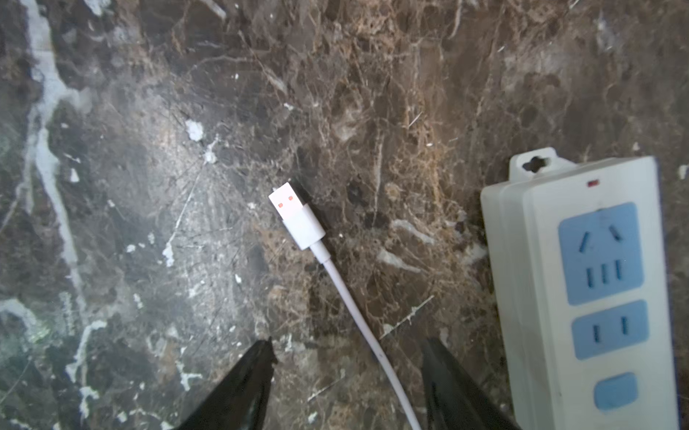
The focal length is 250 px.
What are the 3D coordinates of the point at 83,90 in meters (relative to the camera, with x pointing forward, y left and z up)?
(0.109, 0.116, 0.052)

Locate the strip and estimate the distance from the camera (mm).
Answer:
[588, 290], 100 mm

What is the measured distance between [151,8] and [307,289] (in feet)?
0.454

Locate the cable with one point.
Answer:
(353,310)

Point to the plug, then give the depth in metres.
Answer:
[295,216], 0.113 metres

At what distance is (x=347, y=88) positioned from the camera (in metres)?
0.116

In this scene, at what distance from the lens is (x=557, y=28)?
0.120 metres

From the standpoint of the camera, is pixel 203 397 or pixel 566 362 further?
pixel 203 397

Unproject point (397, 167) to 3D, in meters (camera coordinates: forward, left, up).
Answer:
(0.121, -0.026, 0.022)

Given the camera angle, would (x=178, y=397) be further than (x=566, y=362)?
Yes

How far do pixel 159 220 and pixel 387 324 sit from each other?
12.2 centimetres

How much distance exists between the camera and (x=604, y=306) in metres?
0.101

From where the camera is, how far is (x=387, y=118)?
11.9cm

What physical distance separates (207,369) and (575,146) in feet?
0.709

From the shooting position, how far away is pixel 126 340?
0.396ft

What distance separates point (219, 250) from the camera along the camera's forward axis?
0.119 meters

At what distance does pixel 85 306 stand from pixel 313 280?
0.108 m

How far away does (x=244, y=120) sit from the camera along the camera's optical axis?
0.115 metres

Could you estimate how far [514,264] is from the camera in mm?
109
